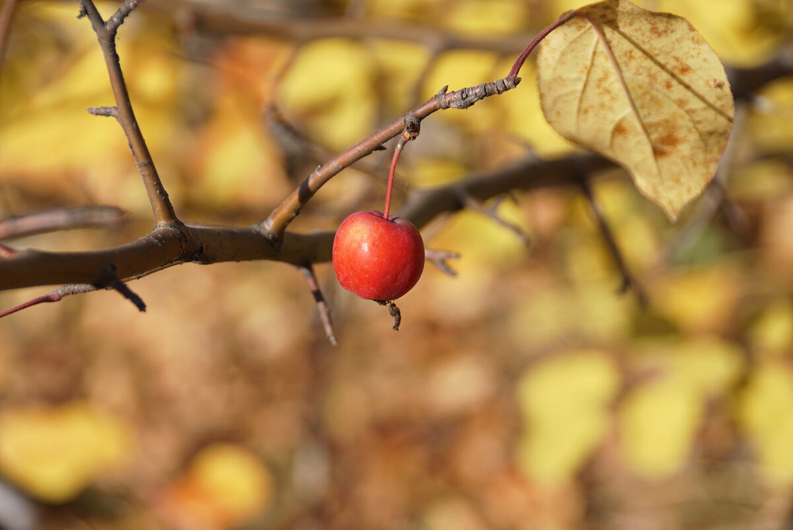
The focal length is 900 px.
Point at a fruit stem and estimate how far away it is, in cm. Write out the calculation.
Position in the image: (392, 173)
Edges: (383, 218), (403, 133)
Apparent size = √((403 - 383)² + (218 - 133)²) = 87 px
True size ≈ 2.0 cm
Depth = focal length · true size / apparent size = 900 · 2.0 / 87 = 20.7 cm
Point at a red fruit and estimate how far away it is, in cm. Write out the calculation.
Position in the image: (377, 255)
Edges: (336, 237), (420, 274)
Apparent size = √((420 - 336)² + (274 - 237)²) = 92 px
True size ≈ 2.2 cm
Depth = focal length · true size / apparent size = 900 · 2.2 / 92 = 21.5 cm
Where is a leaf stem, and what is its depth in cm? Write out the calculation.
Position in the image: (538, 41)
Edges: (507, 76), (574, 9)
Apparent size = √((574 - 507)² + (76 - 9)²) = 95 px
True size ≈ 2.3 cm
Depth = focal length · true size / apparent size = 900 · 2.3 / 95 = 21.8 cm
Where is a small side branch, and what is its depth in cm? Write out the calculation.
Position in the image: (369, 146)
Edges: (258, 224), (515, 77)
Apparent size = √((515 - 258)² + (224 - 77)²) = 296 px
True size ≈ 6.6 cm
Depth = focal length · true size / apparent size = 900 · 6.6 / 296 = 20.1 cm
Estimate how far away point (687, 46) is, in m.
0.239
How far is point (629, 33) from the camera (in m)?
0.242
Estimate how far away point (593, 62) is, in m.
0.250
